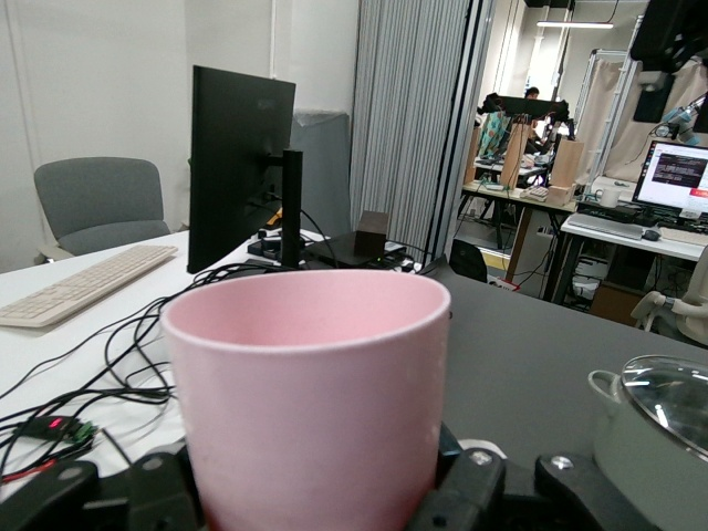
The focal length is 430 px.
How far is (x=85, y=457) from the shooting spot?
52.3 cm

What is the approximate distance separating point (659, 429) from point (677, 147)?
221.7 centimetres

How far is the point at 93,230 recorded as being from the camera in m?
1.574

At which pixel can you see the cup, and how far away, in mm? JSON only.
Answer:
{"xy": [309, 375], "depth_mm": 80}

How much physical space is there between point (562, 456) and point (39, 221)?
2384 millimetres

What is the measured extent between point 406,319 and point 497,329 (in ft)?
2.888

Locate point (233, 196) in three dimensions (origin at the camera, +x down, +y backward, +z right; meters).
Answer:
(-0.135, -0.785, -0.227)

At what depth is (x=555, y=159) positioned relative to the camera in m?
2.406

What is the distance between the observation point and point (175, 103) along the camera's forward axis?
2.372 m

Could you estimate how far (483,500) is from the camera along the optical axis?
0.299 ft

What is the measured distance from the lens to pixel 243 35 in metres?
2.114

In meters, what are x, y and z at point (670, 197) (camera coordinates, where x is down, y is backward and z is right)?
(-0.371, -2.169, 1.601)

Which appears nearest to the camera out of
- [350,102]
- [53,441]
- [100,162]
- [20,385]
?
[53,441]

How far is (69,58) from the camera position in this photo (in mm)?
1879

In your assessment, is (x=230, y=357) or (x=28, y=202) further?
(x=28, y=202)

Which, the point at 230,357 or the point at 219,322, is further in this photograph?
the point at 219,322

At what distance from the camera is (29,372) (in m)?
0.655

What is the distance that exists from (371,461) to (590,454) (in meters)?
0.662
